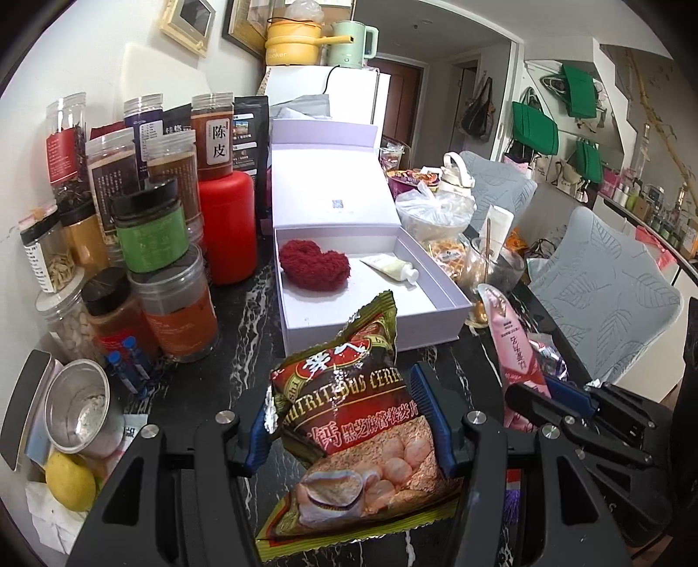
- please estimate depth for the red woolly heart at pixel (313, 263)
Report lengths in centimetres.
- 35.4 centimetres.
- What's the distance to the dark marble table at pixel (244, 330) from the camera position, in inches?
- 12.1 inches.
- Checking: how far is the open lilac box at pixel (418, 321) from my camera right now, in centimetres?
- 28.9 centimetres.
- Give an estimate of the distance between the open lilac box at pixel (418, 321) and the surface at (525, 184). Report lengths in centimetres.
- 62.7 centimetres.
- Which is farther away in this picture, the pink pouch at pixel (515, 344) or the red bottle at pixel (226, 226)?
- The red bottle.
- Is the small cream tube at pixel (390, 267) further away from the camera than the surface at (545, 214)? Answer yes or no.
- No.
